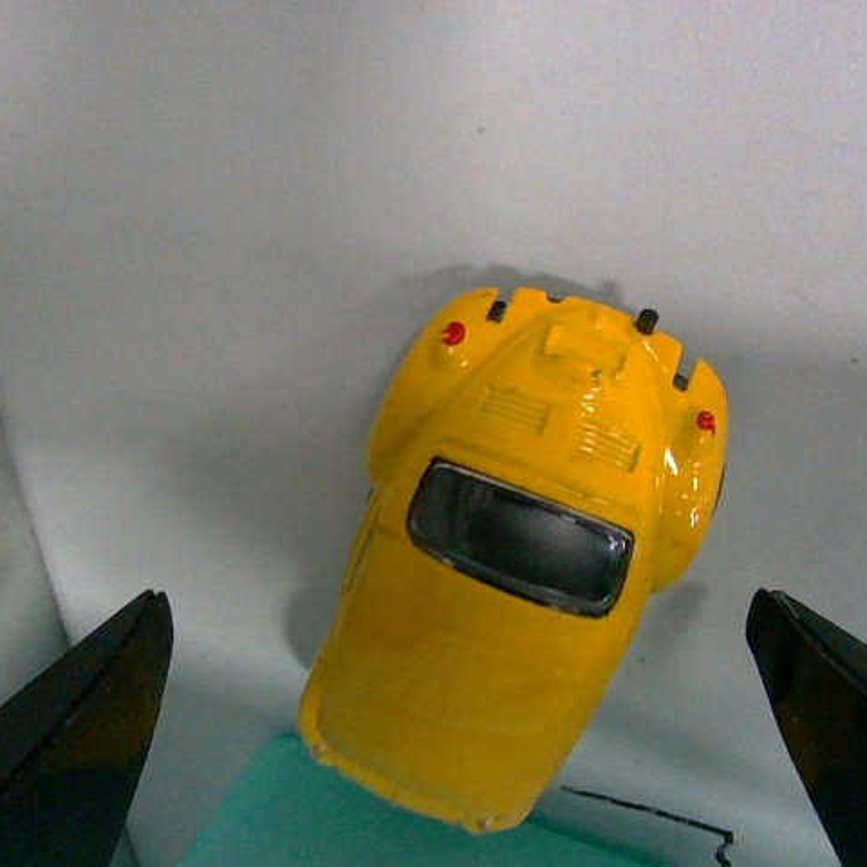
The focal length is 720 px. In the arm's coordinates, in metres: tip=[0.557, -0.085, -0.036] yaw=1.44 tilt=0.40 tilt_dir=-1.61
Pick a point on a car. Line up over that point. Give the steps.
Car: at (521, 578)
Where the gripper would land: (447, 595)
Error right in the picture ≈ 0.010 m
Error up in the picture ≈ 0.013 m
Picture right, in the arm's axes = (cos(yaw), sin(yaw)) = (cos(1.44), sin(1.44)) = (0.130, 0.991)
Picture up, in the arm's axes = (-sin(yaw), cos(yaw)) = (-0.991, 0.130)
Move = error right * picture right + error up * picture up = 0.010 * (0.130, 0.991) + 0.013 * (-0.991, 0.130) = (-0.012, 0.012) m
New position = tip + move = (0.557, -0.085) + (-0.012, 0.012) = (0.545, -0.073) m
Distance to move = sqrt((-0.012)^2 + 0.012^2) = 0.017 m
Lined up already (within 0.02 m)? 0.017 < 0.02, so yes
